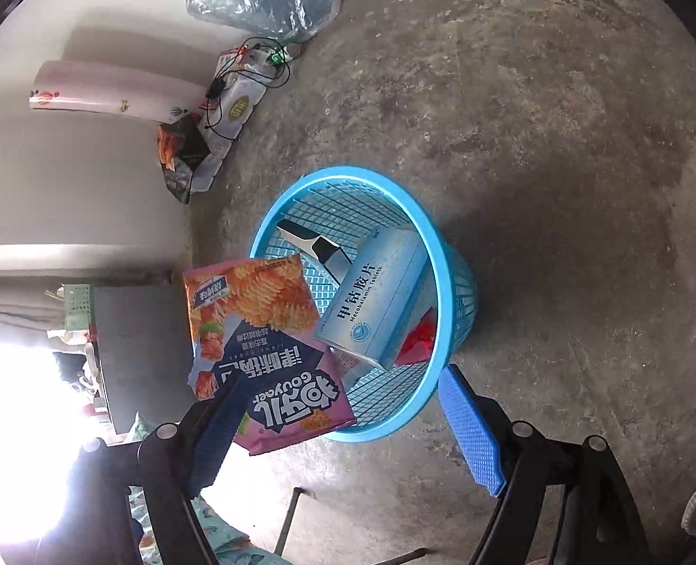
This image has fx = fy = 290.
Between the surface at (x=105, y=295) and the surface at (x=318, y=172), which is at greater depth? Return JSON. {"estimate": "surface at (x=105, y=295)"}
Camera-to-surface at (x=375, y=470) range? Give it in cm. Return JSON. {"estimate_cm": 46.9}
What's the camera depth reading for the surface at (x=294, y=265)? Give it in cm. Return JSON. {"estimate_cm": 31.5}
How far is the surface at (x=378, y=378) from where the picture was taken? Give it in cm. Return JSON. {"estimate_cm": 34.6}
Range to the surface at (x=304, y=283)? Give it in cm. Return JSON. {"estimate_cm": 30.8}
